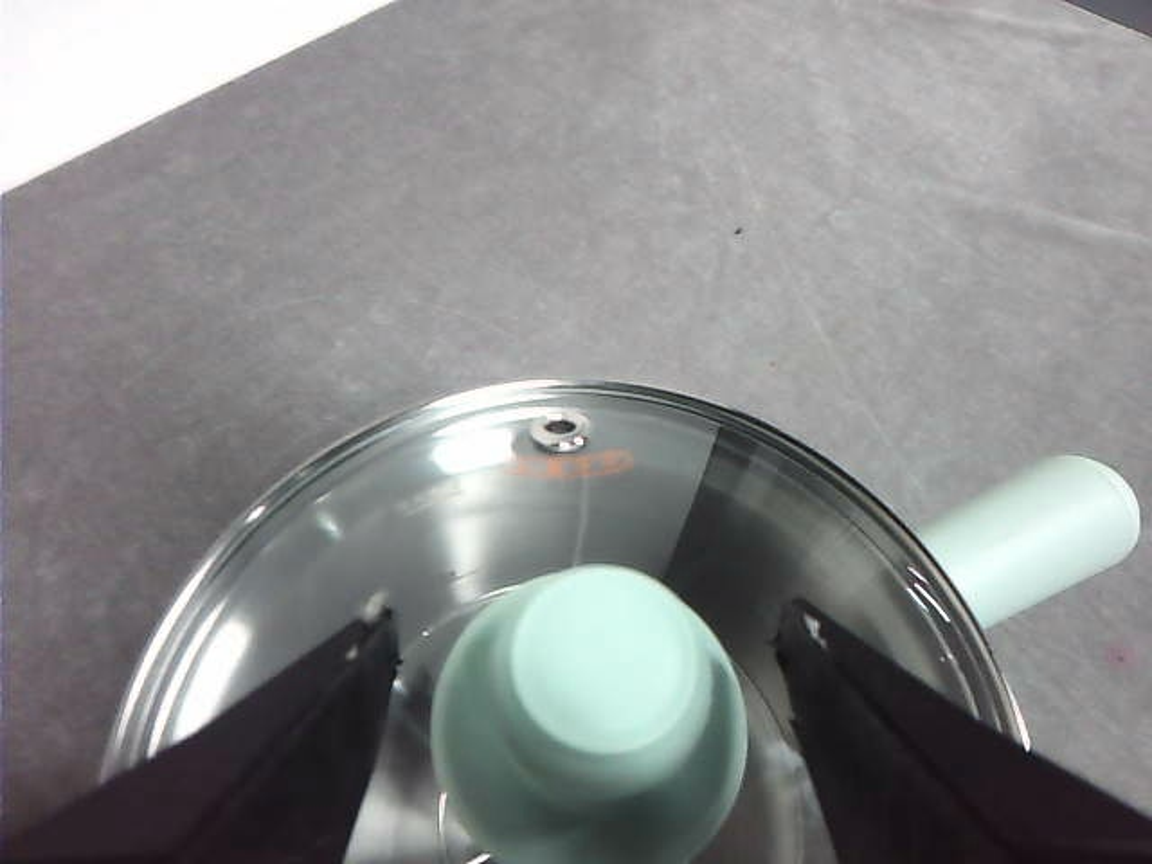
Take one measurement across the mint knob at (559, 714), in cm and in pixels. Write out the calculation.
Actual size: about 4.8 cm
Opposite edges: (431, 714), (746, 714)
Size in pixels = 746 - 431 = 315 px
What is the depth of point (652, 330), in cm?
39.3
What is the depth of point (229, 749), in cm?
8.3
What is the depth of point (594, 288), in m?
0.405
